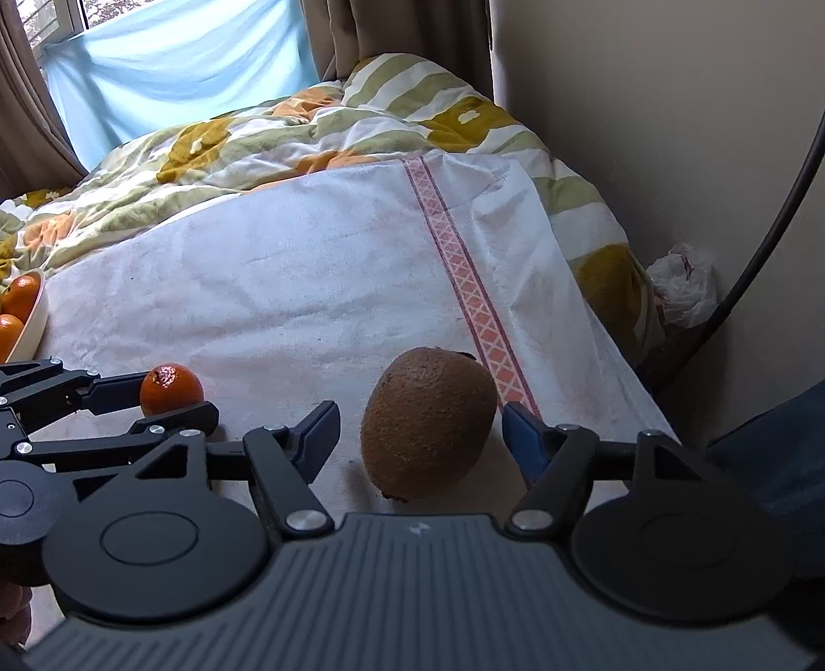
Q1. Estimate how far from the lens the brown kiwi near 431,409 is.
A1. 13.2cm from the camera.

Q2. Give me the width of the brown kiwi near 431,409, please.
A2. Best guess: 4.7cm.

